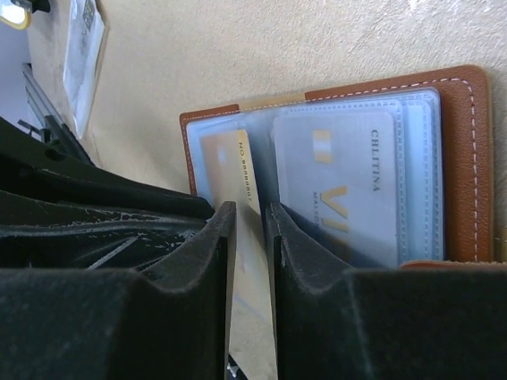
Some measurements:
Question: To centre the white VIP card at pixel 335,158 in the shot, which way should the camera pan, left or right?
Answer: Right.

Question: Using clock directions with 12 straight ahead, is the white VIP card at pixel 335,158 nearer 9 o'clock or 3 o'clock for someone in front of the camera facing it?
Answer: 9 o'clock.

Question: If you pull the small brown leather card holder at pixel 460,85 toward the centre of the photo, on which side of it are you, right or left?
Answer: Left.

